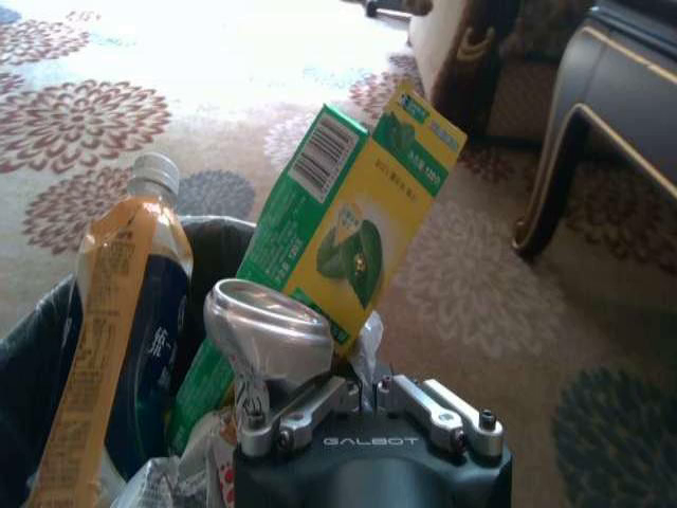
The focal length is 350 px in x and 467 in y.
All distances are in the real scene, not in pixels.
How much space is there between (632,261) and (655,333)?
0.218 meters

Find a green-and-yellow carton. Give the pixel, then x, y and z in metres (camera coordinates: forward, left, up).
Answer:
(359,233), at (0.175, -0.008, 0.011)

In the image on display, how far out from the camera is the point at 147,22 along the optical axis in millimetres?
1916

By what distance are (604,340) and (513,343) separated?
0.214 meters

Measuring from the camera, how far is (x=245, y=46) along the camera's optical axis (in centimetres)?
180.7

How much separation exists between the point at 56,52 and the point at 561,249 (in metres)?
2.044

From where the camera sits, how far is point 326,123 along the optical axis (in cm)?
18.3

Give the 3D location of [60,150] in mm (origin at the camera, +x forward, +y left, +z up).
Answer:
(1015, 843, 246)

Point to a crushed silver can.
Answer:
(270,333)

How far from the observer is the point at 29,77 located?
1.305m

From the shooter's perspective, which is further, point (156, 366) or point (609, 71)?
point (609, 71)

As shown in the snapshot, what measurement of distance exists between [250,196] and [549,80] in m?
1.004

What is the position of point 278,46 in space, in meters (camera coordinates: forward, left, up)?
(1.843, 0.350, 0.866)

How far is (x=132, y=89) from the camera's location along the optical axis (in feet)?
4.359

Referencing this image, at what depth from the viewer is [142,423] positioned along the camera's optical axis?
175 mm

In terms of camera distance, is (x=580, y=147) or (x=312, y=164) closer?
(x=312, y=164)

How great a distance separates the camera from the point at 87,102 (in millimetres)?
1231

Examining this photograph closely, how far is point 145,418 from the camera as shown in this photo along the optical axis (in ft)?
0.580

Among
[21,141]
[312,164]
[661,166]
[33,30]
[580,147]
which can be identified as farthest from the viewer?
[33,30]

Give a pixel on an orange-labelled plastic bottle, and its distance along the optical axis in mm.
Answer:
(117, 340), 173 mm
